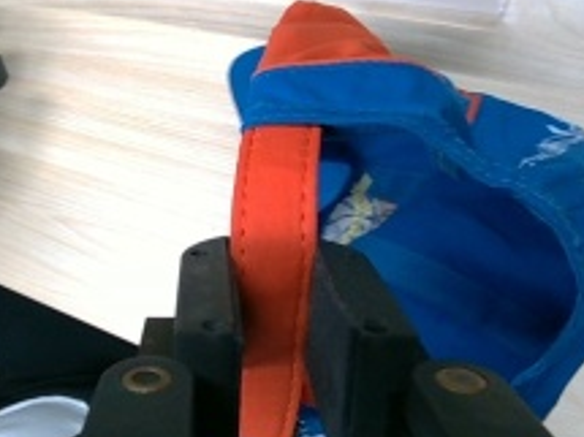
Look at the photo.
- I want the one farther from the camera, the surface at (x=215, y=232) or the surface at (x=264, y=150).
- the surface at (x=215, y=232)
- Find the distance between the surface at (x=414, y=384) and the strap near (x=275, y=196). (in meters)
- 0.051 m
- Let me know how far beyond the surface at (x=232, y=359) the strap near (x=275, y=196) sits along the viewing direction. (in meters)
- 0.038 m
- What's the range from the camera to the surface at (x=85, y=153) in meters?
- 0.414 m
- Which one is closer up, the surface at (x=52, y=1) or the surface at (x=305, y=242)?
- the surface at (x=305, y=242)
